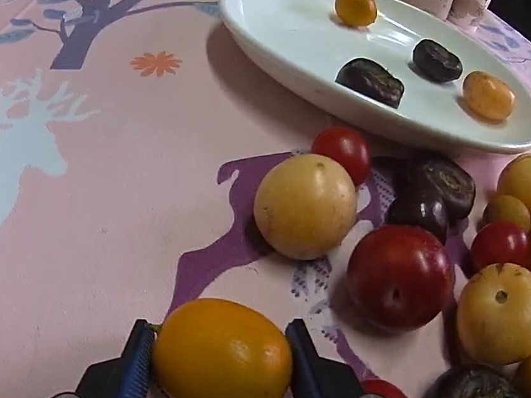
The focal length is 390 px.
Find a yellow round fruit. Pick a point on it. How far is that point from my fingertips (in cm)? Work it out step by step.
Where the fingertips would meet: at (216, 337), depth ≈ 13.1 cm
Yellow round fruit: at (305, 206), depth ≈ 13.4 cm
Ahead = object depth − fingertip depth = 13.4 − 13.1 = 0.3 cm
Right of the fingertips ≈ 3.1 cm
Down from the fingertips ≈ -4.5 cm
Straight-line distance = √(ahead² + right² + down²) = √(0.3² + 3.1² + (-4.5)²) = 5.5 cm
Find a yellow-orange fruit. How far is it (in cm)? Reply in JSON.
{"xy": [222, 363], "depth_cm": 9.6}
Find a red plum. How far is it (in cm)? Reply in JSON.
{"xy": [399, 276], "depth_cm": 11.7}
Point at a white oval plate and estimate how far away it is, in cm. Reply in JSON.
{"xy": [287, 9], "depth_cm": 29.0}
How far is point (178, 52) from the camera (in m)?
0.246
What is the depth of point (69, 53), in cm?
24.1
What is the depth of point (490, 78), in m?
0.214
